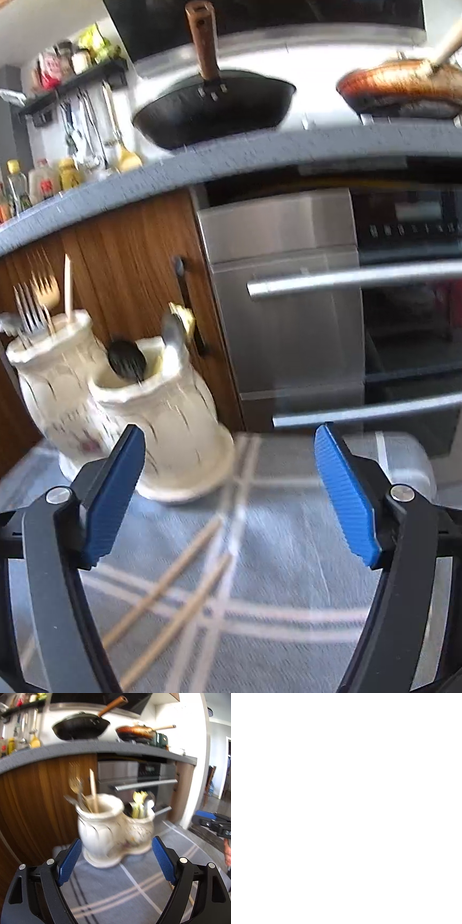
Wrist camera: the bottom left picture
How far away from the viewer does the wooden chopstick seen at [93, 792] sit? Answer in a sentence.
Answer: The distance between the lens and the wooden chopstick seen at [93, 792] is 22.3 centimeters.
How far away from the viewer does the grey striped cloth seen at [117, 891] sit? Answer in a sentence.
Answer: The distance between the lens and the grey striped cloth seen at [117, 891] is 18.2 centimeters.
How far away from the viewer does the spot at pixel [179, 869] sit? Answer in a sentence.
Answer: The distance between the lens and the spot at pixel [179, 869] is 6.4 centimeters.
